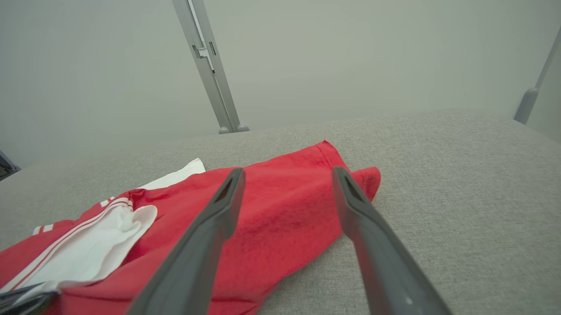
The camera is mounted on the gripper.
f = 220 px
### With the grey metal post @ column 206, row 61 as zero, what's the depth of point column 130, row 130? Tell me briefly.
I'd say 147 mm.

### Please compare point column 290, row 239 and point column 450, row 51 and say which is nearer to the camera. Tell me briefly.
Point column 290, row 239 is closest.

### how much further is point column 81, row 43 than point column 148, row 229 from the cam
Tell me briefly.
It's 422 mm farther away.

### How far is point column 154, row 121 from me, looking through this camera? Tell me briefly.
I'd say 760 mm.

